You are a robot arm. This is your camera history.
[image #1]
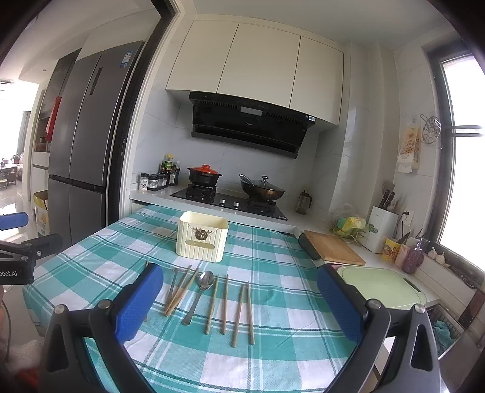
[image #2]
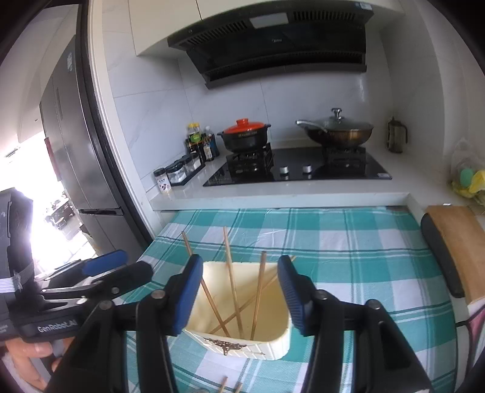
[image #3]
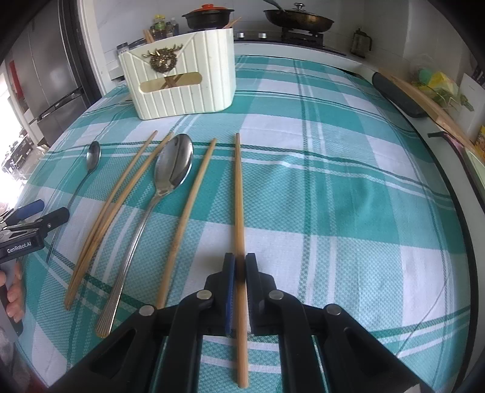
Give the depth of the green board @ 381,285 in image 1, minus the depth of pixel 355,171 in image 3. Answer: 11.3 inches
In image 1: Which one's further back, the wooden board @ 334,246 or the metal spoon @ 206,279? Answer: the wooden board
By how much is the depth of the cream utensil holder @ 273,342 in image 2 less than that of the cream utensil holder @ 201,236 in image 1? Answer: 16.0 inches
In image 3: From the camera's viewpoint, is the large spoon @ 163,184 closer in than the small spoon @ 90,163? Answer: yep
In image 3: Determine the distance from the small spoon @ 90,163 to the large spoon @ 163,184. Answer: about 5.8 inches
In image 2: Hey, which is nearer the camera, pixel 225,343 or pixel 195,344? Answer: pixel 225,343
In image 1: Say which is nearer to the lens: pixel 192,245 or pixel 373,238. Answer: pixel 192,245
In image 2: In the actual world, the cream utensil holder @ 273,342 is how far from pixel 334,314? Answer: about 5.8 inches
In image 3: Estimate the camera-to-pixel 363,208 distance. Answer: about 5.7 inches
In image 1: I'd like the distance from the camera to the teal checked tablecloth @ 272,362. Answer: about 10.3 inches
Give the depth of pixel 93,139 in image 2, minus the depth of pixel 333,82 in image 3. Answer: 10.1 inches
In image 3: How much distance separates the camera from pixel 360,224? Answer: about 5.4 inches
